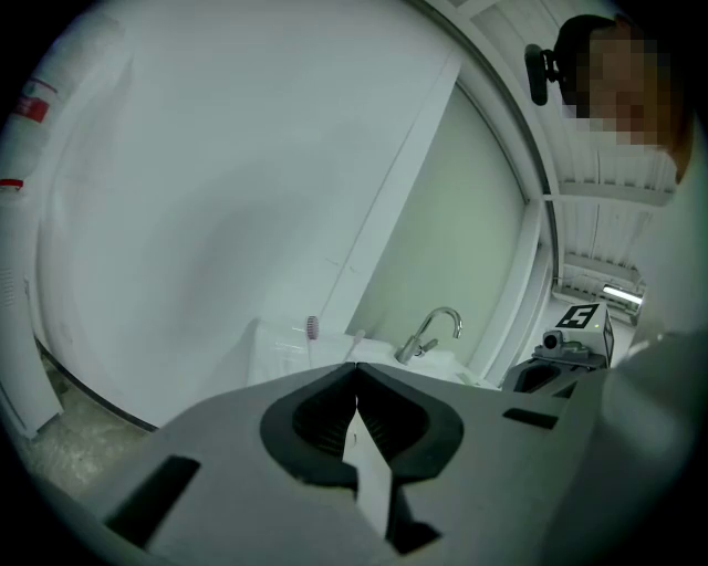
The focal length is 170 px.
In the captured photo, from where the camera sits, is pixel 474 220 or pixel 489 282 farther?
pixel 489 282

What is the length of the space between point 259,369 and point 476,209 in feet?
4.241

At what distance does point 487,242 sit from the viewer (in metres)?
1.014

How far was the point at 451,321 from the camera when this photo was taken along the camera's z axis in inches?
39.55

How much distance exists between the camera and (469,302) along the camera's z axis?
106.1 centimetres

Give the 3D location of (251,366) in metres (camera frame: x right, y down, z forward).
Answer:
(-0.199, 0.162, 0.270)

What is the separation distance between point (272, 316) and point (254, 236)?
8.08 inches

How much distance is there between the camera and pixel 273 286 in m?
0.388

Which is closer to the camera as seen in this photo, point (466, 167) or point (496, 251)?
point (466, 167)

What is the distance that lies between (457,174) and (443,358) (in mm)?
1021

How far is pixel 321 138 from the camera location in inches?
13.48

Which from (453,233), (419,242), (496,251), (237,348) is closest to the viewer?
(237,348)

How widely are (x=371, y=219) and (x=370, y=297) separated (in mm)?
340

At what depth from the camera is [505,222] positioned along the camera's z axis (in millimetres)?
1108

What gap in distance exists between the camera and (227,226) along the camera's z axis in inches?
12.38

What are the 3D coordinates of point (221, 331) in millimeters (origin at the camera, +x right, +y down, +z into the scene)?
(-346, 128, 356)

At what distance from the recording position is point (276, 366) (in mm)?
303
